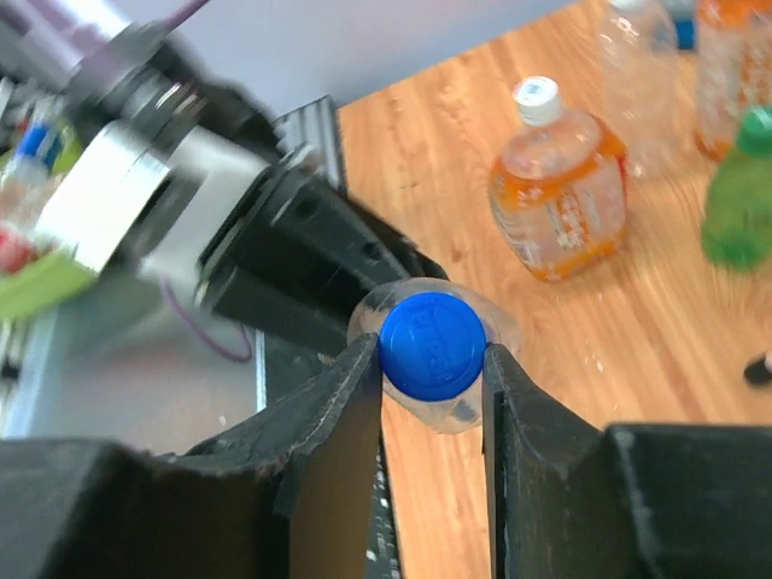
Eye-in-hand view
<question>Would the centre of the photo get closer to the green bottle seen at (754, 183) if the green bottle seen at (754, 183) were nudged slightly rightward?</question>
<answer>no</answer>
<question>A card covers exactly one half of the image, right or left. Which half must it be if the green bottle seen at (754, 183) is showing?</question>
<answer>left</answer>
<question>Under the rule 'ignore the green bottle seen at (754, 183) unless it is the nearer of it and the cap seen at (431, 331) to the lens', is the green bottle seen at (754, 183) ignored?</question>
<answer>yes</answer>
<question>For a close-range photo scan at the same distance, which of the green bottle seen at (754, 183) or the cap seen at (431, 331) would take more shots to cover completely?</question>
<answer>the green bottle</answer>
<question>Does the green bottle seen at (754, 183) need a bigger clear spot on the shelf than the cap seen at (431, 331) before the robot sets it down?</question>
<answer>yes</answer>
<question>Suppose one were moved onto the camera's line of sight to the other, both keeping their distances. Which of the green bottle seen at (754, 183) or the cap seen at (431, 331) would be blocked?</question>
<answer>the green bottle</answer>
